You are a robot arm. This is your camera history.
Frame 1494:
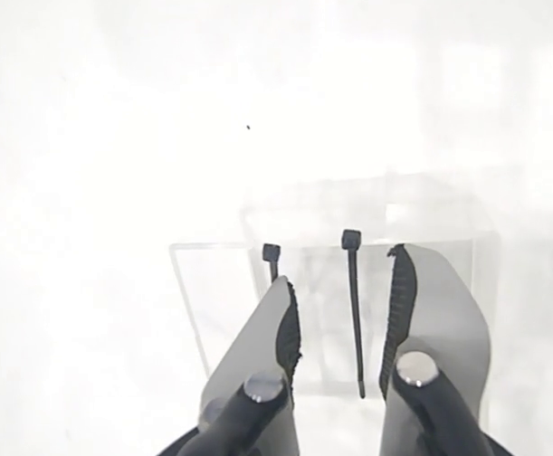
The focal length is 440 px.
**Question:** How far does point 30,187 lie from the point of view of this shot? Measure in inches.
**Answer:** around 7.6 inches

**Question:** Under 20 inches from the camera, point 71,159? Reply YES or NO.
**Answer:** YES

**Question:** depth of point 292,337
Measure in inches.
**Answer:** around 3.7 inches

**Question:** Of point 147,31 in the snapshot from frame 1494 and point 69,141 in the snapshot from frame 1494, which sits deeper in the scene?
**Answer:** point 69,141 in the snapshot from frame 1494

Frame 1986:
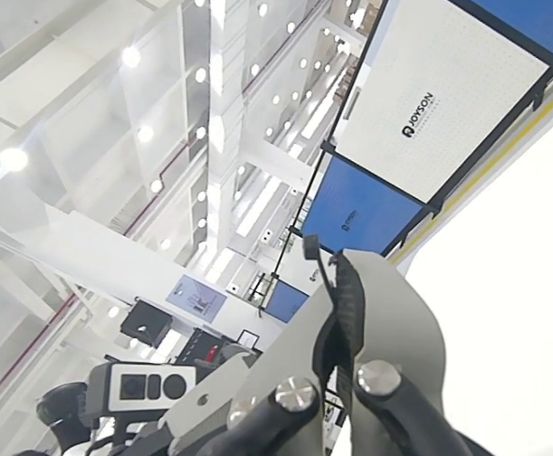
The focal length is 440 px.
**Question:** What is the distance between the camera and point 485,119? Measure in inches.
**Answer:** around 99.7 inches

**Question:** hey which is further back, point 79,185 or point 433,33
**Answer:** point 79,185

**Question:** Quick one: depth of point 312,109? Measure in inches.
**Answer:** around 339.4 inches

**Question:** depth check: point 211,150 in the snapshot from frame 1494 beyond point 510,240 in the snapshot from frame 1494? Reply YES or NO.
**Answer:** YES

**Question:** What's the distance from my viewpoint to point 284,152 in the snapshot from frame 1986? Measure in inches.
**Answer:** around 331.6 inches

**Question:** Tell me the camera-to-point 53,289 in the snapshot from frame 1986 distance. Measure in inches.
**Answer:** around 301.9 inches

